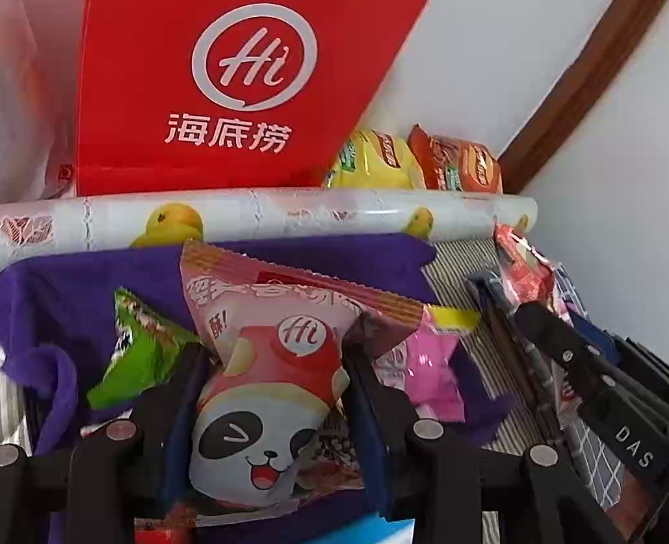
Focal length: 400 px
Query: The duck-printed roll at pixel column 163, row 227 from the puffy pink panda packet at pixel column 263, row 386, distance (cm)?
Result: ~19.1 centimetres
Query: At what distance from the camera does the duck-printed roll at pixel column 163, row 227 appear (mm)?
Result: ~245 millimetres
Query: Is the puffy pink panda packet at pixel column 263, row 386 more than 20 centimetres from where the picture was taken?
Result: nope
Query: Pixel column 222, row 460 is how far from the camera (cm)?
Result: ~8.3 centimetres
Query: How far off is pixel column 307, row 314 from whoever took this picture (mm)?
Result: ~108 millimetres
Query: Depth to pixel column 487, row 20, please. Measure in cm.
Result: ~40.5 centimetres
